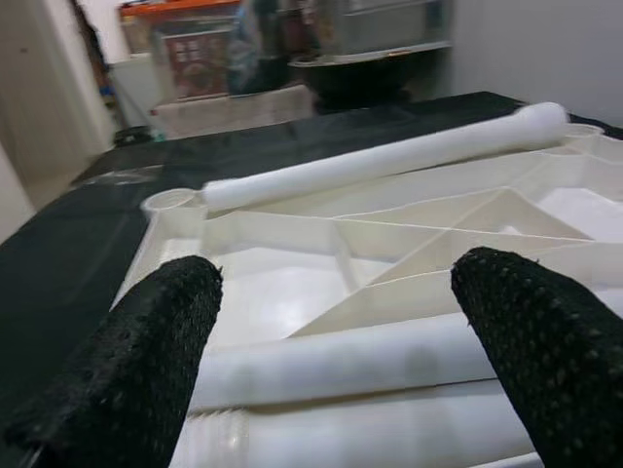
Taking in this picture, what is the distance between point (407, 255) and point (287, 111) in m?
1.042

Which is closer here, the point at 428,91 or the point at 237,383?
the point at 237,383

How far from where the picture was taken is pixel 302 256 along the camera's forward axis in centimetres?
34.1

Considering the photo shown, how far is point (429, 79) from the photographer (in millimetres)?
1028

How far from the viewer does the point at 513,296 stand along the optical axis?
7.9 cm

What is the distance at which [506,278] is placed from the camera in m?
0.082

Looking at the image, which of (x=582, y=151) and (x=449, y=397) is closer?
(x=449, y=397)

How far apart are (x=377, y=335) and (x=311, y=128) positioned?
0.640 m

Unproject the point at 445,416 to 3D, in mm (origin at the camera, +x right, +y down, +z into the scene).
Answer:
(47, 67, 148)

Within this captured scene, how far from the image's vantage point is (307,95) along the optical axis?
123.1 cm

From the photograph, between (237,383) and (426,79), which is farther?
(426,79)

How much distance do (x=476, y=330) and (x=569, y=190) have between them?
369 millimetres

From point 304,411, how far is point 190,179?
46.9cm

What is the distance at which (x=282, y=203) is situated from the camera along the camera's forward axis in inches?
15.02

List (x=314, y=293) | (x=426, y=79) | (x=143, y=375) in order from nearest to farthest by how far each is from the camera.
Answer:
(x=143, y=375)
(x=314, y=293)
(x=426, y=79)

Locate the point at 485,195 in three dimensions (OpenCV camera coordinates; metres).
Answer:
(0.150, -0.035, 0.357)

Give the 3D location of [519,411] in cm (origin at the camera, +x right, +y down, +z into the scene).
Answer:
(3.9, 3.4, 7.7)

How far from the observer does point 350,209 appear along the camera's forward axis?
383 millimetres

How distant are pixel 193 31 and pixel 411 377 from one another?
122.8 cm

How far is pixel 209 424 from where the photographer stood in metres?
0.155

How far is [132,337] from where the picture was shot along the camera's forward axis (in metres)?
0.064

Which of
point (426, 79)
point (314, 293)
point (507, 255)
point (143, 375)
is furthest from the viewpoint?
point (426, 79)

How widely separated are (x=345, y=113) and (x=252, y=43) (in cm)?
53.2
